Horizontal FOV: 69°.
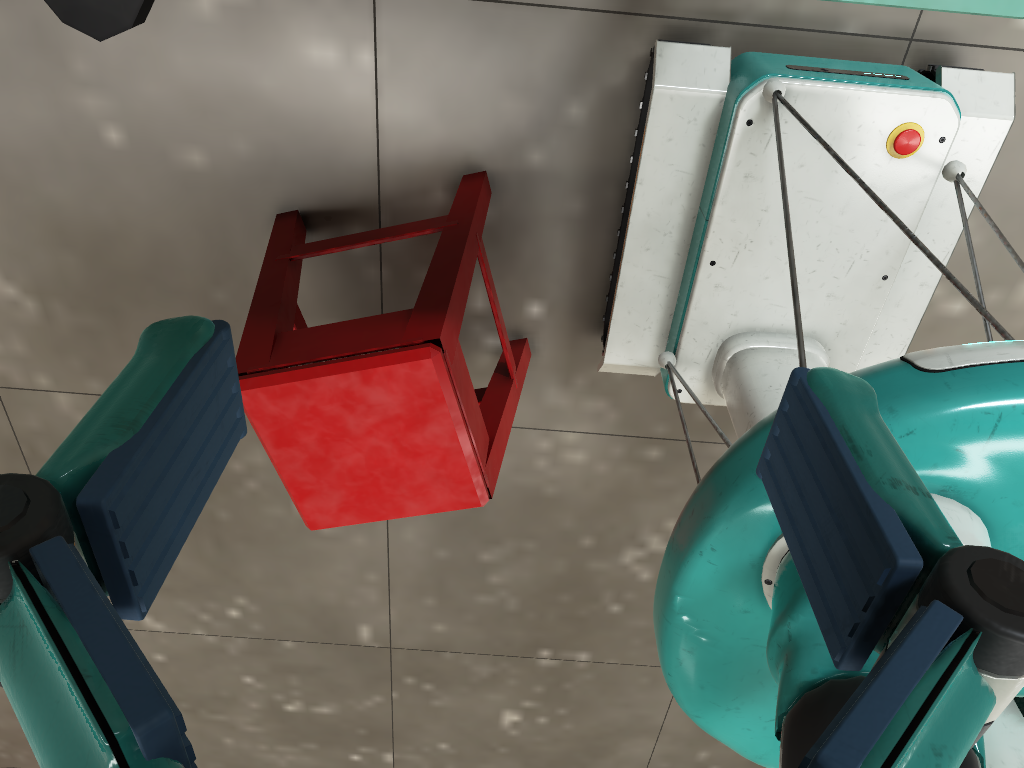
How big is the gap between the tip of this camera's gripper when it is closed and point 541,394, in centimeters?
138.6

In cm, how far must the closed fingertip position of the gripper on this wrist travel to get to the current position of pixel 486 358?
133.9

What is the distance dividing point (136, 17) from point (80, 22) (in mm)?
28

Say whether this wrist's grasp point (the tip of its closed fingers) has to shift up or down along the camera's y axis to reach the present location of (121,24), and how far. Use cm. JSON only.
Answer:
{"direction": "up", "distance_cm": 18.2}

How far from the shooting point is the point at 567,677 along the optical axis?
2.093 metres

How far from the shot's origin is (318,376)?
0.943m

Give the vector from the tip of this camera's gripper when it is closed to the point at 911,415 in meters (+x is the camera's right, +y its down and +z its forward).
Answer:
(0.272, 0.019, 0.374)

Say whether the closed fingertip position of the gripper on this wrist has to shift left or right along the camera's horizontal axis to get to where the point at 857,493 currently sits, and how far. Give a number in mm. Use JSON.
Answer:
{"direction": "right", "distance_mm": 49}

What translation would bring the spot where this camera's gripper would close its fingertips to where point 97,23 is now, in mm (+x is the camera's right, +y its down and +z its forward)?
(-207, -183, 239)

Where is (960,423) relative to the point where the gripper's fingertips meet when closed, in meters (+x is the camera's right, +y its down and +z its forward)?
(0.301, 0.024, 0.367)

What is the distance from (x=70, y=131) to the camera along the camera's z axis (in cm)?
123.1

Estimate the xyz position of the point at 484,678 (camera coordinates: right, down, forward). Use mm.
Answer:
(-77, 826, 2106)

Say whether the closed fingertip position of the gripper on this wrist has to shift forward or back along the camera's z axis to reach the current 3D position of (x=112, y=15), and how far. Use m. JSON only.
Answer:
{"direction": "forward", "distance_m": 0.237}

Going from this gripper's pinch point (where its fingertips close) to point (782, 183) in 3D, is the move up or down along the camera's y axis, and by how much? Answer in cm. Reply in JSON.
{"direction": "up", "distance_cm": 23.0}

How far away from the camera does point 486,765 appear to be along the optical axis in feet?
7.822

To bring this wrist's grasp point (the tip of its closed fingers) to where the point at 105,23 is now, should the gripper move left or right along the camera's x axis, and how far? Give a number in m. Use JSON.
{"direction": "left", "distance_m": 0.203}

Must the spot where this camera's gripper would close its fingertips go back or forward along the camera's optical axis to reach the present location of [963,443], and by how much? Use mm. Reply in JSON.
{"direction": "forward", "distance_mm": 371}

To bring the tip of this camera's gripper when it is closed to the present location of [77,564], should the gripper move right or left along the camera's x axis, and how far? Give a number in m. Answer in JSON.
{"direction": "left", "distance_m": 0.048}
